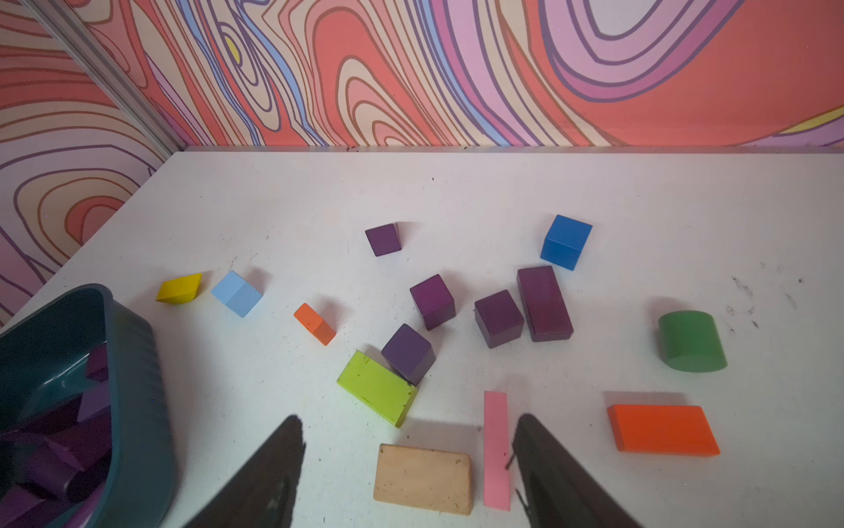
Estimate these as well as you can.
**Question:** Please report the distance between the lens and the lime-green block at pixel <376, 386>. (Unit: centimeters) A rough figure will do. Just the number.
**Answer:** 24

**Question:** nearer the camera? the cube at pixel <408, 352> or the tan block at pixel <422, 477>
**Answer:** tan block

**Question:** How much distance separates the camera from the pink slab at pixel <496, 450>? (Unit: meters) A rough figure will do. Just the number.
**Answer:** 0.19

